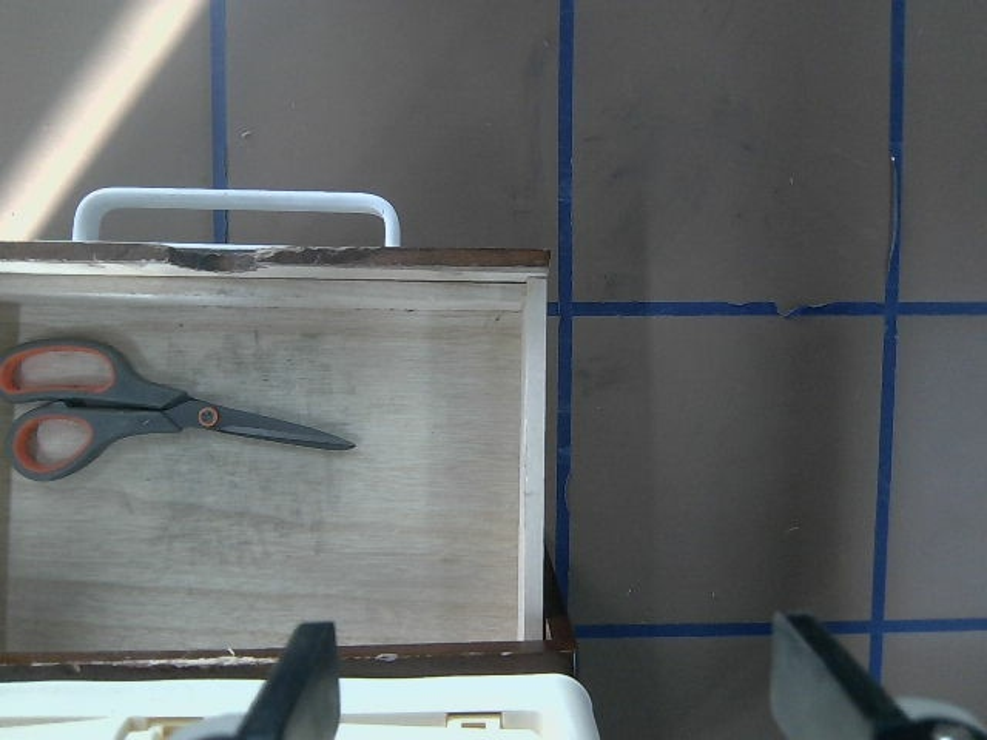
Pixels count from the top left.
1. Is the scissors at (x=114, y=407) rightward of where the gripper currently is? (yes/no)
no
2. Camera frame question: should the TCP go up or down to point at the scissors at (x=114, y=407)? Answer in a sentence.
Go up.
3. Along the gripper's pointing direction, would the scissors at (x=114, y=407) lie beyond a 100mm advance? (yes/no)
yes
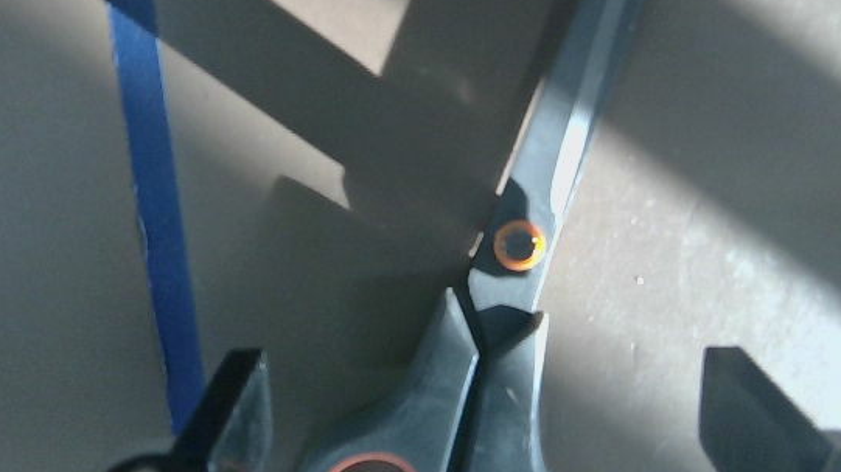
4. Camera frame question: should the TCP go up or down to point at the scissors? Answer in a sentence.
Go down.
